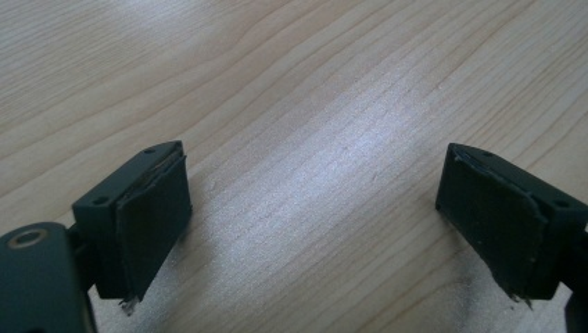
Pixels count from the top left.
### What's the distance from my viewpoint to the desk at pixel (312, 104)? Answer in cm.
12.0 cm

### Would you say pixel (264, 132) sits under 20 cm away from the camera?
yes

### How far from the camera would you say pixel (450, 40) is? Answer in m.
0.135 m

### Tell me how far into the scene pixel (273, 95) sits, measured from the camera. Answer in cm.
12.1 cm

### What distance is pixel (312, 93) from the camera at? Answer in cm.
12.2 cm

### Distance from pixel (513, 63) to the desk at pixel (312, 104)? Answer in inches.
3.6 in

